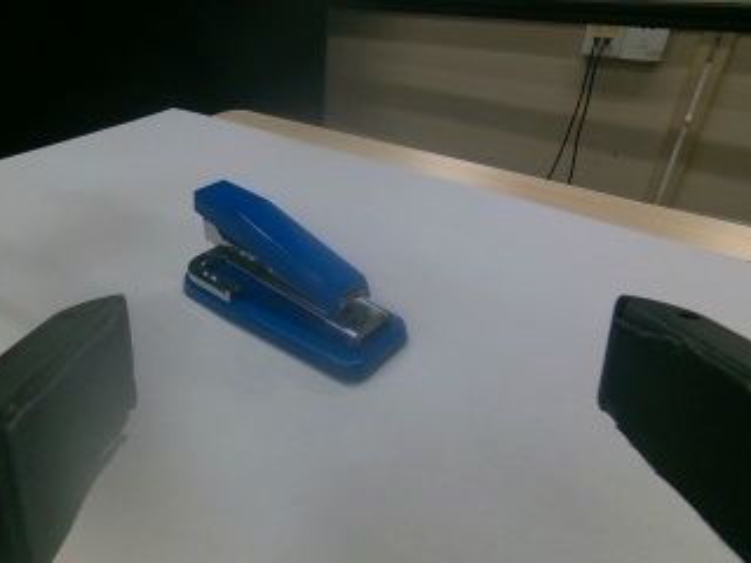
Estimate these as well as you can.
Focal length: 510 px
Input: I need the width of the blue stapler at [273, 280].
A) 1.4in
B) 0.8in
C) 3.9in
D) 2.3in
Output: D)
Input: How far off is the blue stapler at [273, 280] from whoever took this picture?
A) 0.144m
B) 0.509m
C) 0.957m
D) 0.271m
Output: D)
